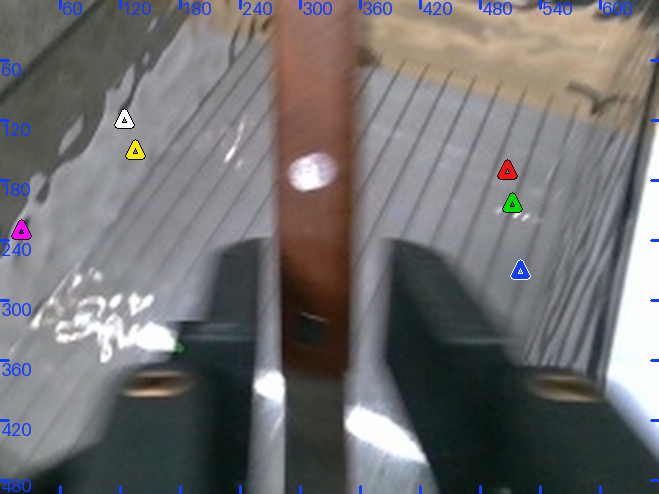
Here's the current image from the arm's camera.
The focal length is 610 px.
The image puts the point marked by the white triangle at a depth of 24.4 centimeters.
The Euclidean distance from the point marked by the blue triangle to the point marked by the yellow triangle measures 15.0 centimeters.
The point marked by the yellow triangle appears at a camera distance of 23.5 centimeters.
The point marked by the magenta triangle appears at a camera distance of 21.7 centimeters.
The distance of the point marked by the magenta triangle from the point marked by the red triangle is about 18.3 centimeters.
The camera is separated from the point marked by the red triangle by 23.4 centimeters.
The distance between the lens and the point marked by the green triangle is 22.6 centimeters.
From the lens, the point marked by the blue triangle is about 21.1 centimeters away.
